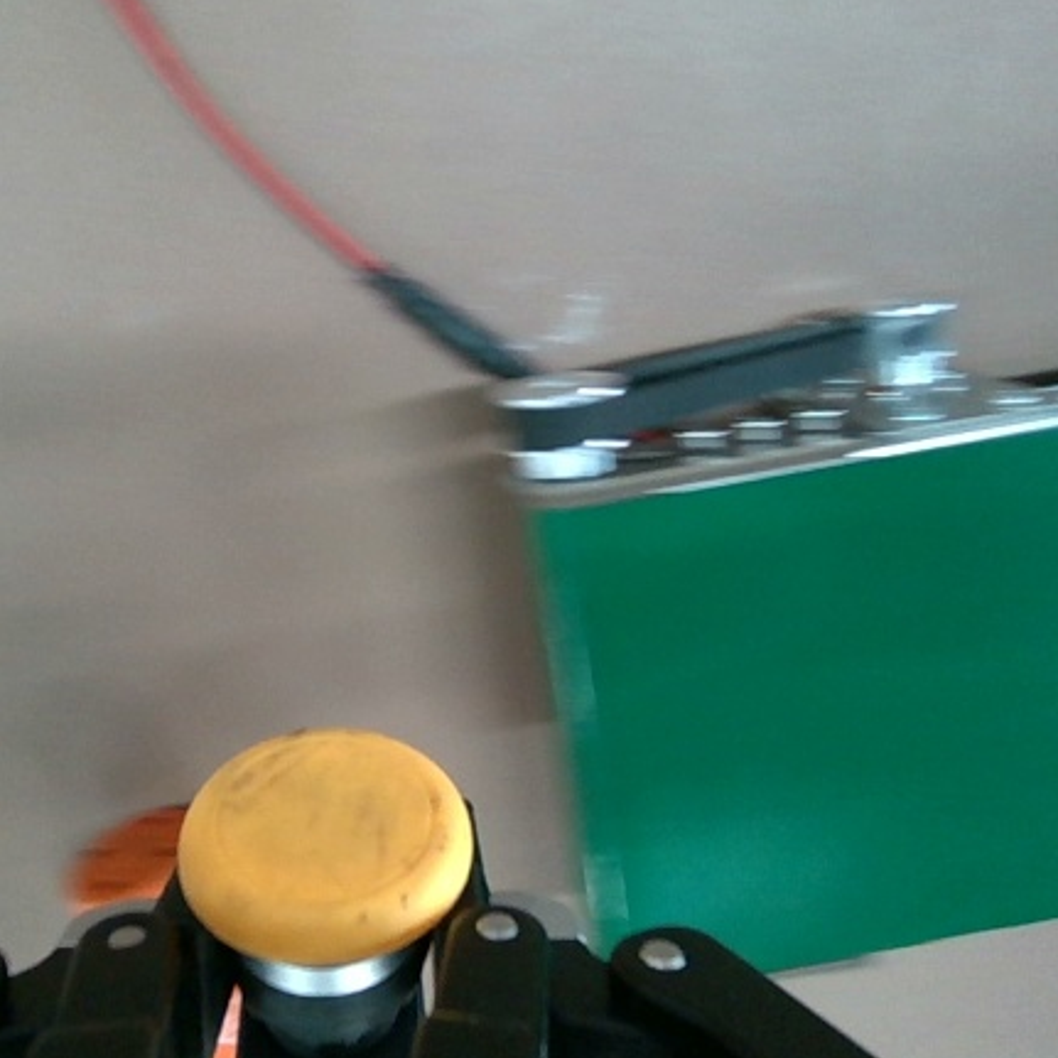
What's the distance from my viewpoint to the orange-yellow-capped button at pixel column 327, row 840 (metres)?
Around 0.123 m.

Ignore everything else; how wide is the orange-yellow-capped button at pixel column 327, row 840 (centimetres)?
Around 3.9 cm.

